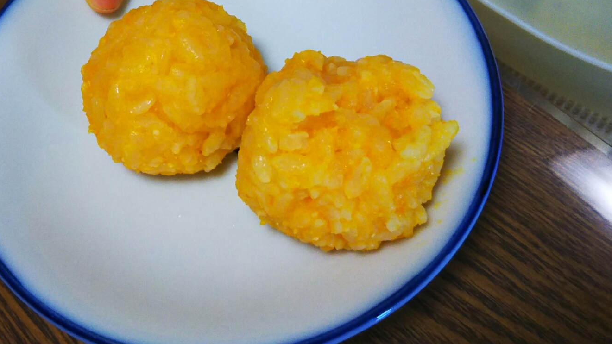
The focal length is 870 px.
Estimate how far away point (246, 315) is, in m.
0.19
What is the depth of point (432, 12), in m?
0.21
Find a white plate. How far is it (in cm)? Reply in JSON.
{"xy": [202, 226], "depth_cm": 20.6}
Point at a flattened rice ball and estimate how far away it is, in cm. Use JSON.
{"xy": [343, 151], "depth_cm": 18.4}
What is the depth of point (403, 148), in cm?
18.1
